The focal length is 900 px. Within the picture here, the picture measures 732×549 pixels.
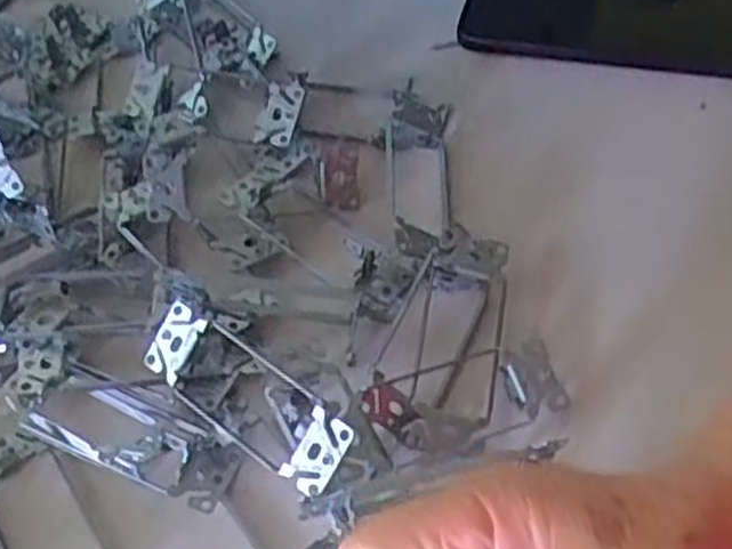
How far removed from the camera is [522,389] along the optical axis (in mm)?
389

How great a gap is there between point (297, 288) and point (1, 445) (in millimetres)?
153

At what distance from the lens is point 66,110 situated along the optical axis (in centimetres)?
54.1

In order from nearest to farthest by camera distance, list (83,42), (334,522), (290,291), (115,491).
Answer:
1. (334,522)
2. (115,491)
3. (290,291)
4. (83,42)

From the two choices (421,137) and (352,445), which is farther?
(421,137)

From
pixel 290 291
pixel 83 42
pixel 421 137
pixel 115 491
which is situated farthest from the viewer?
pixel 83 42

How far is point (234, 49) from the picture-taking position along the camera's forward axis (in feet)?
1.77

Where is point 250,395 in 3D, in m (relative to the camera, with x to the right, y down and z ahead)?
(-0.053, 0.055, 0.411)

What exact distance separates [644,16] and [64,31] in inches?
15.10

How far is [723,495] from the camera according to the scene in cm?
27.7

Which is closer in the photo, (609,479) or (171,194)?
(609,479)

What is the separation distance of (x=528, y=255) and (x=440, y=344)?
76 millimetres

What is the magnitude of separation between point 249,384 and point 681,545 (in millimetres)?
213

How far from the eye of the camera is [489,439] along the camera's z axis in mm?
378

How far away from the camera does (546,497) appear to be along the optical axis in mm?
270

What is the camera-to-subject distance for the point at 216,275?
44.9cm

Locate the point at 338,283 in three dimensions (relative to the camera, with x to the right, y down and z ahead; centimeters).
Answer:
(-1.3, 0.4, 43.3)

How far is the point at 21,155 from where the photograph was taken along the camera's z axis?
514 millimetres

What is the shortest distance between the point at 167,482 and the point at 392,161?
19.8cm

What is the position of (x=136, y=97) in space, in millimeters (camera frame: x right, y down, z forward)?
(-131, -101, 519)

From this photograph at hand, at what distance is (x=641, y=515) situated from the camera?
10.45 inches

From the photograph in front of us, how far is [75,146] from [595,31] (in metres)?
0.37

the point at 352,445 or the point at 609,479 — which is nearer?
the point at 609,479
